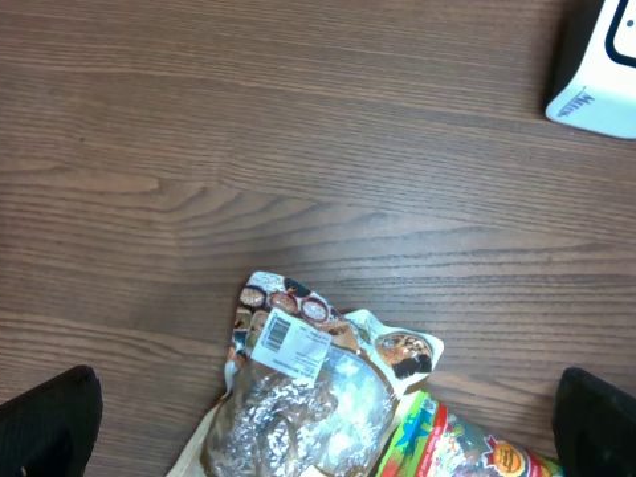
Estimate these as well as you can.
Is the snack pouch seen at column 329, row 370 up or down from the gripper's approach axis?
down

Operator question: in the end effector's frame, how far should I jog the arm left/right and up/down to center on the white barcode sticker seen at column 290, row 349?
left by 22 millimeters, down by 132 millimeters

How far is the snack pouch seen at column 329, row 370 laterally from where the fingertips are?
right by 5 millimeters

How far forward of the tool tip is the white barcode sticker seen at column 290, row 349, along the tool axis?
about 170 millimeters

